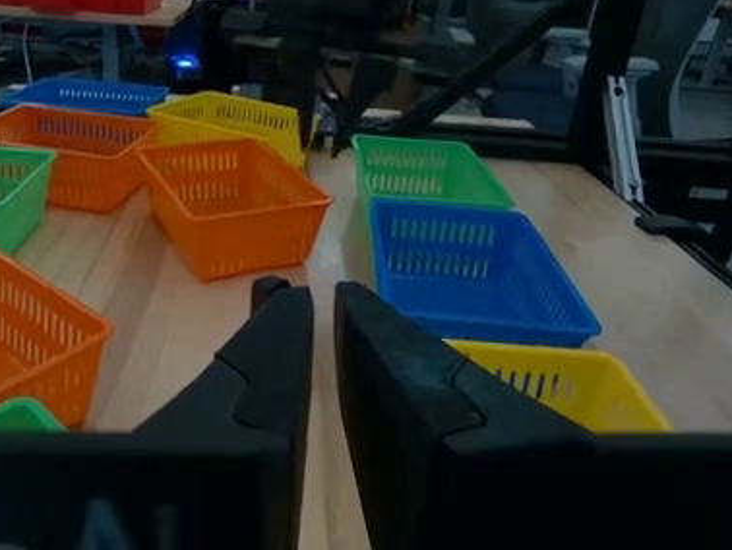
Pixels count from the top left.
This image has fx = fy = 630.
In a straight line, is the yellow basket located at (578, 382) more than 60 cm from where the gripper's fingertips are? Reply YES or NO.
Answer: NO.
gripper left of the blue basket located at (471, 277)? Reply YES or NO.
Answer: YES.
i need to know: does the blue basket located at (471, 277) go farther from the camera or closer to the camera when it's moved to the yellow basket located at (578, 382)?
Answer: Closer.
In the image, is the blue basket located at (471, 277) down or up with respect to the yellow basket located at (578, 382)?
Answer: Up.
